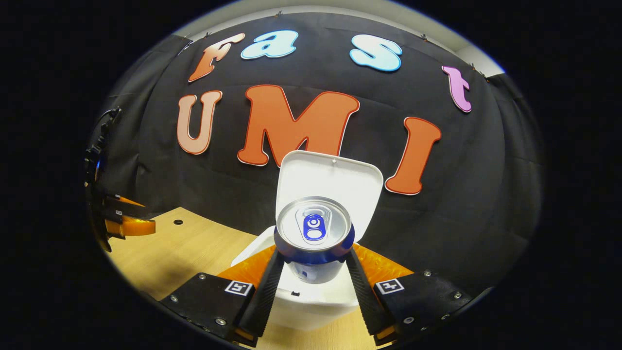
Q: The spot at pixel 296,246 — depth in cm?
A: 9.7 cm
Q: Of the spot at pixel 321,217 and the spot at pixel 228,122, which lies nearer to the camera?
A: The spot at pixel 321,217
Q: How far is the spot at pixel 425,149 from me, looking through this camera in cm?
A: 39.9 cm
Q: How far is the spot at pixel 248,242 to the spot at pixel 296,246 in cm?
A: 57.1 cm
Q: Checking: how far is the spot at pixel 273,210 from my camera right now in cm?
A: 52.9 cm
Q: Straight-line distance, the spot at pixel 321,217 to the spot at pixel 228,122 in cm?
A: 48.3 cm
